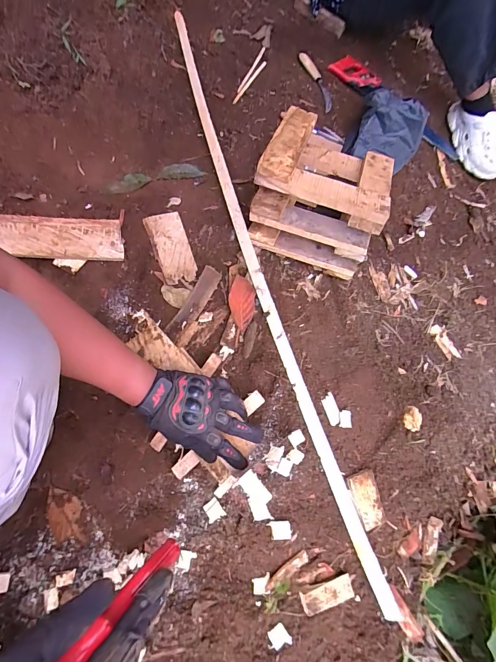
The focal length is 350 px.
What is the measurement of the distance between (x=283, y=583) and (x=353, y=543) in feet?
0.446

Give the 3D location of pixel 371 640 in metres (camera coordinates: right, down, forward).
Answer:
(0.204, 0.512, 0.578)

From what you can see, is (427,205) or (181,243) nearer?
(181,243)

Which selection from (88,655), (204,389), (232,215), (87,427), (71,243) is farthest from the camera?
(232,215)

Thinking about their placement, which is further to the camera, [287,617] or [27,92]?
[27,92]

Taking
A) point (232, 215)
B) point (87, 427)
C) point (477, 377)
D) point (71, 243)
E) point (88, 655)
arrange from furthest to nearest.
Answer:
point (477, 377)
point (232, 215)
point (71, 243)
point (87, 427)
point (88, 655)

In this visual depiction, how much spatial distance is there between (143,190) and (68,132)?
0.642 ft

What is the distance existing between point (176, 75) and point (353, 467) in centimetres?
101.2

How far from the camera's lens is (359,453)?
650 mm

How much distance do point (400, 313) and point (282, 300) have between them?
0.903 ft

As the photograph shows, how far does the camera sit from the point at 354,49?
3.555 feet

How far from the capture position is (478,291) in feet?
2.877

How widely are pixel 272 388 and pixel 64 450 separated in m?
0.372

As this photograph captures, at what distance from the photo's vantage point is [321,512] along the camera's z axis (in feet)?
1.984

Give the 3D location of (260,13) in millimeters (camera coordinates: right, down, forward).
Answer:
(36, -940, 1038)

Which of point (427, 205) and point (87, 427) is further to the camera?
point (427, 205)

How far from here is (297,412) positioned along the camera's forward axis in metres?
0.652

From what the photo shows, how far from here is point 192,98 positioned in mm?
875

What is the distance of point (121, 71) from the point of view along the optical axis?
2.819ft

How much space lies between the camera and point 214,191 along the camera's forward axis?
801 millimetres

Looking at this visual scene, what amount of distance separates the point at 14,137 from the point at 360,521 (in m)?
0.995

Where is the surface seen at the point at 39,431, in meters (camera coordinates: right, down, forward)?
(-0.170, 0.082, 0.286)

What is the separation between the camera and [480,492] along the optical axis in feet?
2.455
